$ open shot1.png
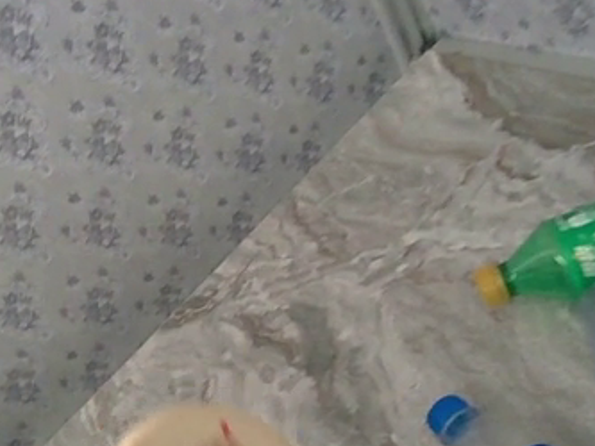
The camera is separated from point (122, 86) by 0.650 metres.
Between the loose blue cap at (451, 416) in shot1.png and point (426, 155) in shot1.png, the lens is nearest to the loose blue cap at (451, 416) in shot1.png.
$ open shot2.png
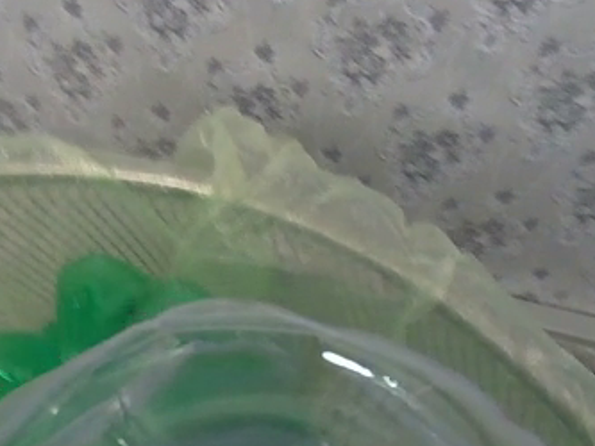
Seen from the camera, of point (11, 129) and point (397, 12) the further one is point (11, 129).
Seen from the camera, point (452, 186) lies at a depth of 0.478 metres.
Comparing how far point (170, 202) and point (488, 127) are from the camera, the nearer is point (170, 202).
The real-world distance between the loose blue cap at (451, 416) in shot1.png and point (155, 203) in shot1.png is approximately 0.382 metres.
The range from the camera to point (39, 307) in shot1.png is 0.665 metres.
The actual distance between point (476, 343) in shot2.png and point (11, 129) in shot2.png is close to 0.421 metres.
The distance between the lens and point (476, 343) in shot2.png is 0.156 metres.
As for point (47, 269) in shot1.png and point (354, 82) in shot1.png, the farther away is point (354, 82) in shot1.png.
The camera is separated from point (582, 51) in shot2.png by 0.394 metres.
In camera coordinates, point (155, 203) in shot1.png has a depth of 0.716 metres.
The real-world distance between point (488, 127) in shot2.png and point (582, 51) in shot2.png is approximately 0.066 metres.
